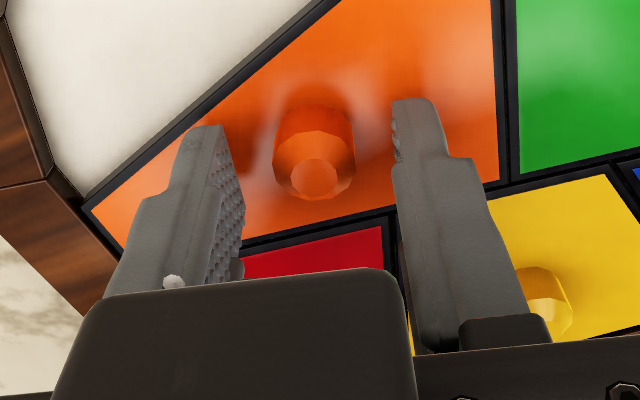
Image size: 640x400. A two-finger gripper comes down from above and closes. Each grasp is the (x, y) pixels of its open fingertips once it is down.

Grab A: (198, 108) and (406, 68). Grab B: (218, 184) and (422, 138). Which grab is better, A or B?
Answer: B

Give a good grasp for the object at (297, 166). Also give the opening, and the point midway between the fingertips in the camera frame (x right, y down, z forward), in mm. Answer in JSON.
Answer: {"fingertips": [[230, 144], [397, 148]], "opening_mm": 45, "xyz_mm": [-2, -14, 160]}

